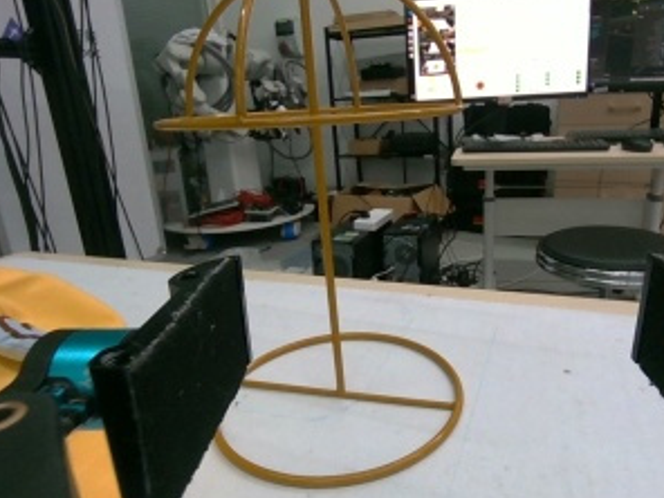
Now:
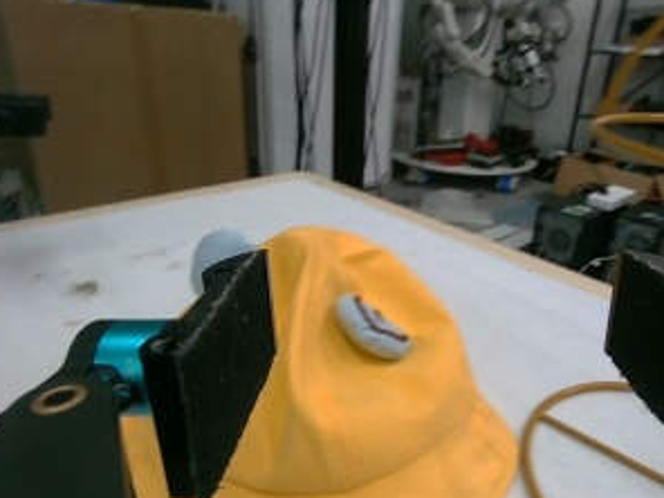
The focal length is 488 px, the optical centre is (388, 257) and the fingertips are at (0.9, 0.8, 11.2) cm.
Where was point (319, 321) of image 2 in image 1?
out of view
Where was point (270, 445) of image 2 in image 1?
out of view
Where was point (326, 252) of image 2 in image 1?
out of view
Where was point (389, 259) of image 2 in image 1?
[51, 282]
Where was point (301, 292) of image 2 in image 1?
out of view
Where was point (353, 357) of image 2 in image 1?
out of view
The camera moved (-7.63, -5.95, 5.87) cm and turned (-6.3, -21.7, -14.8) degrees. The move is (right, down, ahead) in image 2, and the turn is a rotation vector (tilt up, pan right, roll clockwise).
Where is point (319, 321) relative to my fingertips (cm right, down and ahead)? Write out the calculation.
In image 1: out of view, so can't triangulate
Estimated depth ≈ 23.4 cm
Right of the camera = (x - centre x) * depth / focal length = (319 - 388) * 23.4 / 488 = -3.3 cm
Down from the camera = (y - centre y) * depth / focal length = (321 - 257) * 23.4 / 488 = 3.1 cm
From the fingertips = (right, down, depth) - fingertips = (-3.3, 3.1, 23.4) - (0.9, 0.8, 11.2) = (-4.2, 2.3, 12.2) cm
Would the fingertips close on that exact spot? no
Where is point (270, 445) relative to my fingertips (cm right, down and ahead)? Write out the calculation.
In image 1: out of view, so can't triangulate
Estimated depth ≈ 20.5 cm
Right of the camera = (x - centre x) * depth / focal length = (270 - 388) * 20.5 / 488 = -5.0 cm
Down from the camera = (y - centre y) * depth / focal length = (445 - 257) * 20.5 / 488 = 7.9 cm
From the fingertips = (right, down, depth) - fingertips = (-5.0, 7.9, 20.5) - (0.9, 0.8, 11.2) = (-5.9, 7.1, 9.3) cm
Would the fingertips close on that exact spot? no
